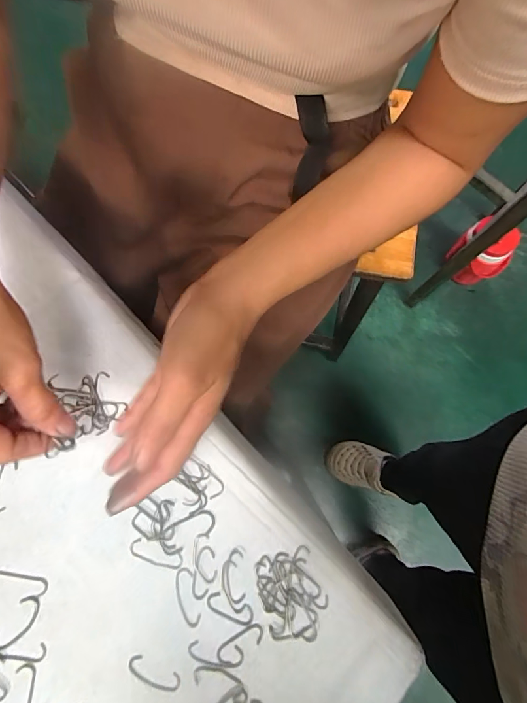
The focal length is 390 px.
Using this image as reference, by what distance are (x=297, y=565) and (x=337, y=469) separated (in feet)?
2.49

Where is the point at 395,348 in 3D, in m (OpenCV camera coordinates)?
(0.396, -0.016, 1.129)

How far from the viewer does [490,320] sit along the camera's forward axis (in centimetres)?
111.2

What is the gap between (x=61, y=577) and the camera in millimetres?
289

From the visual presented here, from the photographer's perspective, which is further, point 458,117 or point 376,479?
point 376,479

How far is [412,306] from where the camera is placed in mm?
1153

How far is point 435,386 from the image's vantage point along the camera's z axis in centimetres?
106.8

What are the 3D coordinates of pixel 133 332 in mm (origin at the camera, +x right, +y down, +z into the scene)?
(-105, -18, 321)

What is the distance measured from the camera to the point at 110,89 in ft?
1.18

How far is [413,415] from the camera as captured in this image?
3.426 ft

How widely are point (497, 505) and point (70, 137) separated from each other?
543 millimetres

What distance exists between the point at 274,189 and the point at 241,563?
0.31 meters

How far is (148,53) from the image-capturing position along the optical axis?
311 mm

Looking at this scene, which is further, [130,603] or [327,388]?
[327,388]

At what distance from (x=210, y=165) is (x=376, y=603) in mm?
364

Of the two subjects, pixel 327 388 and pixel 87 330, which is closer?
pixel 87 330

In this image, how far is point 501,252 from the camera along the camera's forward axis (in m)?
0.98

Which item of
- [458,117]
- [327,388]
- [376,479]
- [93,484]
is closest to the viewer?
[458,117]

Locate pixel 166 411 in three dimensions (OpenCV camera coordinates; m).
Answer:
(-0.049, 0.029, 0.205)

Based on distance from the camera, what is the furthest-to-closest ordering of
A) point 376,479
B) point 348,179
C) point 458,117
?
point 376,479 → point 348,179 → point 458,117

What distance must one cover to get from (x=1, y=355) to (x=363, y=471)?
91.6cm

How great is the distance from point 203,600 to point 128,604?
5.1cm

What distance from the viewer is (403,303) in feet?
3.81
